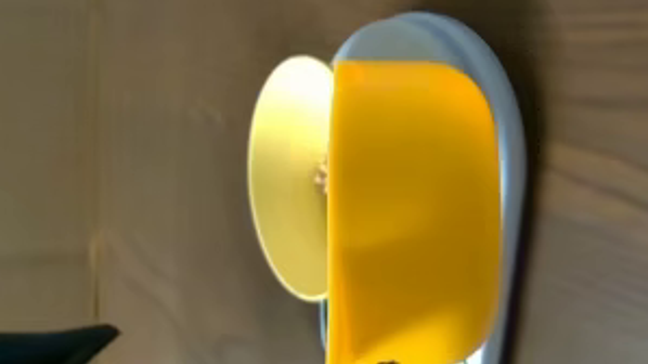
### When you look at this picture and think about how far things are from the camera, which would you say is nearer, the spot at (302, 35) or the spot at (152, 261)?
spot at (302, 35)

### For this image, determine the depth of the spot at (566, 161). Answer in centimetres. Roughly is fine. Number only.
31

### Is the camera closer to the spot at (141, 135) than to the spot at (178, 16)? Write 1 for yes and 0 for no.
0

### I need to know if the spot at (237, 239) is closer than 50 cm to the camera. Write 1 for yes and 0 for no.
0

### At what distance from the camera does the spot at (519, 35) appear? Answer in centimetres. Roughly is fine. Number only.
33

### What's the straight distance from the spot at (302, 35) over to the spot at (152, 261)? Answer in centimetres. Roughly is fine. Number only.
44

### What's the straight distance from the spot at (566, 161) over to the spot at (141, 135)? Answer in centimetres. Roughly is fine. Number only.
65

